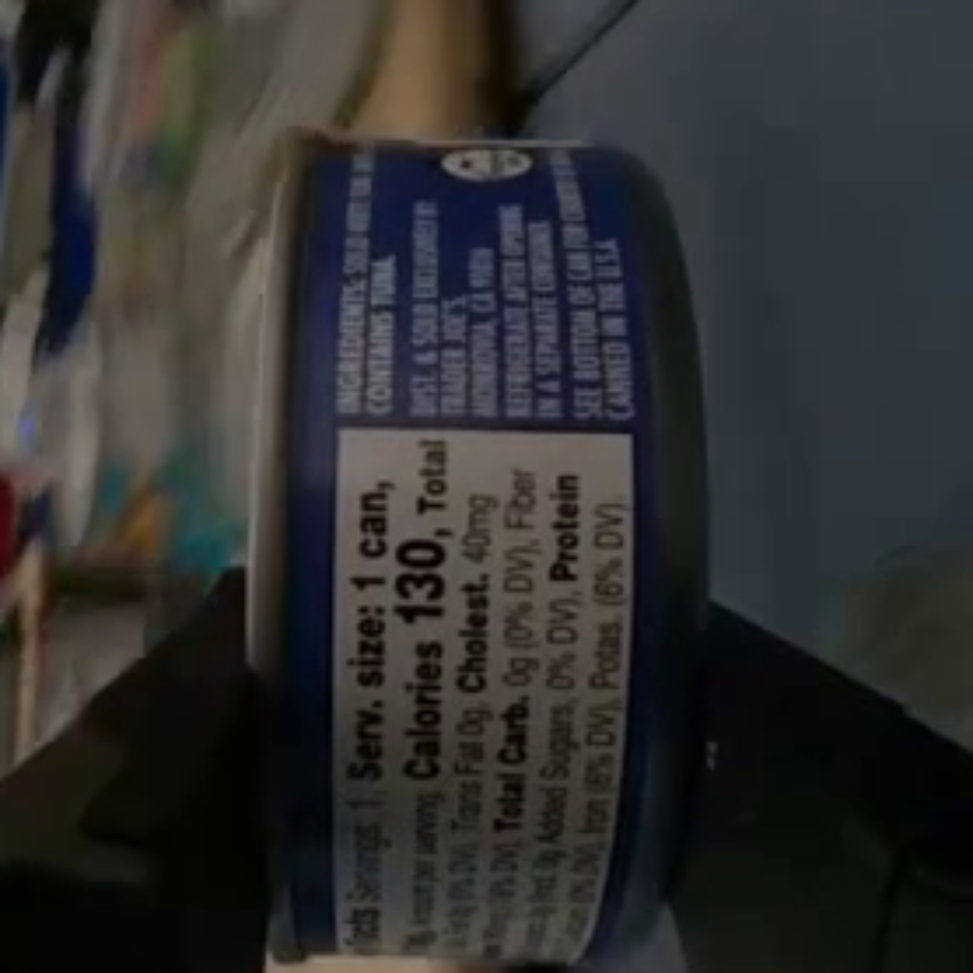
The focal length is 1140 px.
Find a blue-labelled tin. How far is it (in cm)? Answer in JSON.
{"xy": [456, 547], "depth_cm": 8.3}
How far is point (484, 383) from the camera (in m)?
0.085
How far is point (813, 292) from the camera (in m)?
0.363
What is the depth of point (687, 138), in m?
0.436
